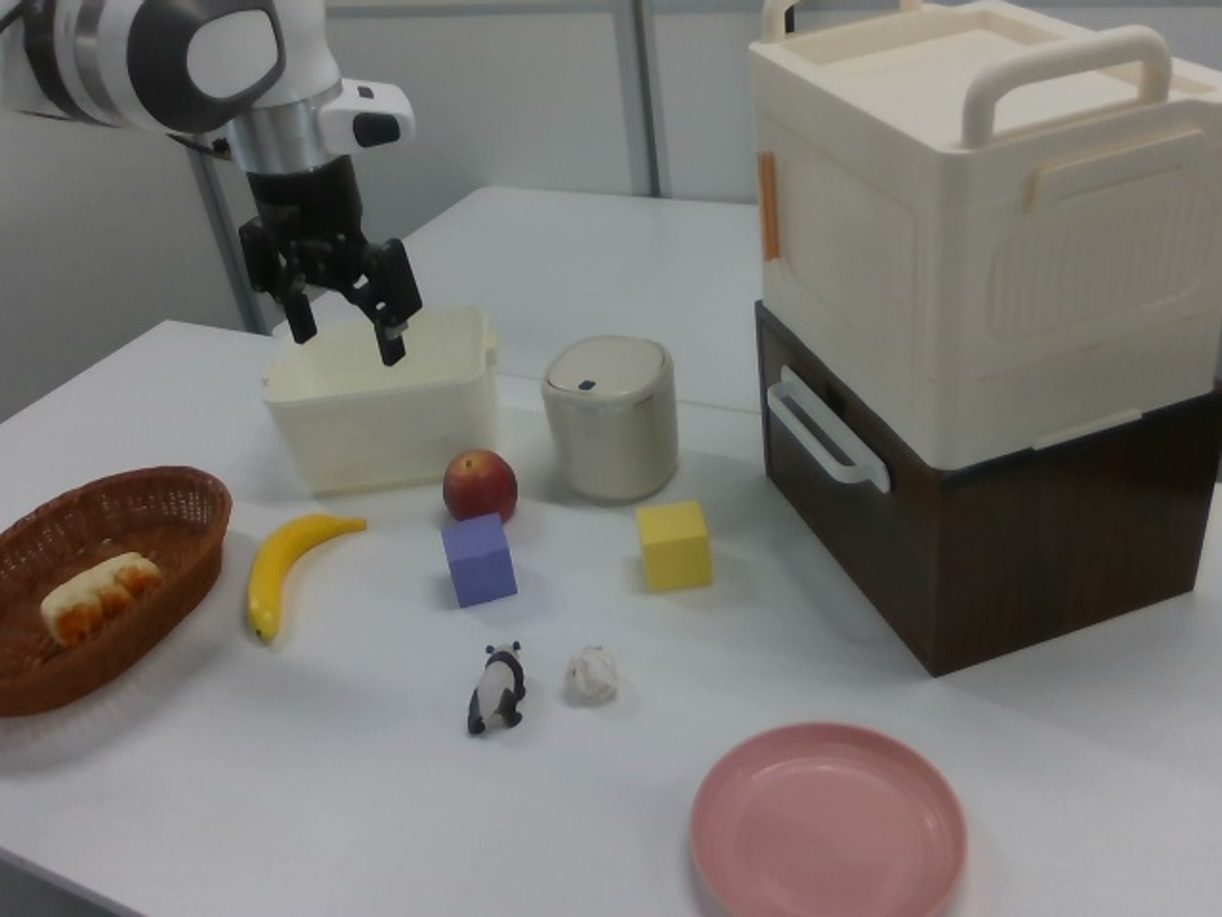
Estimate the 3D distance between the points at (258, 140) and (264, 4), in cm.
10.0
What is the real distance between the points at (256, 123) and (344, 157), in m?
0.08
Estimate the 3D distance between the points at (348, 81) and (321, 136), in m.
0.06
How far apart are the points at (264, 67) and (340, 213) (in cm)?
13.7
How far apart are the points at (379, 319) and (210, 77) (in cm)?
23.3
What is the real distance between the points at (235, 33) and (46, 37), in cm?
11.1
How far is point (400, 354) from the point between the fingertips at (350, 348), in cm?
5.7
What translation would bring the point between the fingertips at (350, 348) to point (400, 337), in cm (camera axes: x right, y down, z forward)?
4.7, -0.5, -3.8
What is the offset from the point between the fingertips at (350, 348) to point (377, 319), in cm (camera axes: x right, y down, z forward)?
3.3, -1.6, -5.7
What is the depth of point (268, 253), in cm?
91.0
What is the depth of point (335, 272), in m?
0.87
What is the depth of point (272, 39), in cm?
72.2
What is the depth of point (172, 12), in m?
0.67
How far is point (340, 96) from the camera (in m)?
0.80
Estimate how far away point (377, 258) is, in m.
0.84
